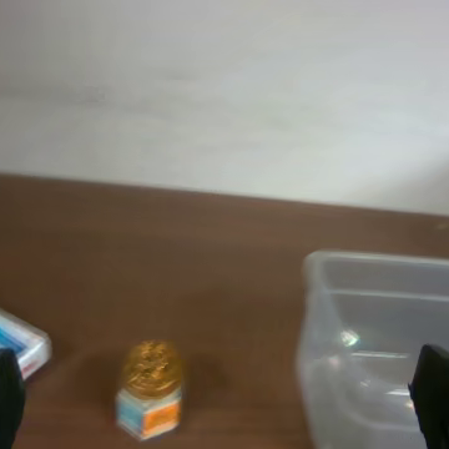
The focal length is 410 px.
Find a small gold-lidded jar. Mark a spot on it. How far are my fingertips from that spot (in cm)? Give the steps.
Where the fingertips would meet: pixel (218, 368), depth ~ 9.5 cm
Small gold-lidded jar: pixel (150, 394), depth ~ 24.3 cm
Forward = object depth - fingertip depth = 24.3 - 9.5 = 14.8 cm
Right of the fingertips ~ -4.3 cm
Down from the fingertips ~ 6.8 cm
Straight-line distance = sqrt(forward**2 + right**2 + down**2) = sqrt(14.8**2 + (-4.3)**2 + 6.8**2) = 16.8 cm
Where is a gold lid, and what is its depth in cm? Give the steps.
Position in the image: (152, 366)
Opposite edges: (124, 369), (181, 369)
Apparent size = 181 - 124 = 57 px
Real size ~ 3.5 cm
Distance from the camera = focal length * real size / apparent size = 410 * 3.5 / 57 = 25.2 cm
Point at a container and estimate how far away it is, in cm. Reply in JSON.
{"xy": [391, 304], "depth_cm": 33.2}
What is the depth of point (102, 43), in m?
0.54
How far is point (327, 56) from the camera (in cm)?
55.2
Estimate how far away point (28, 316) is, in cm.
35.2
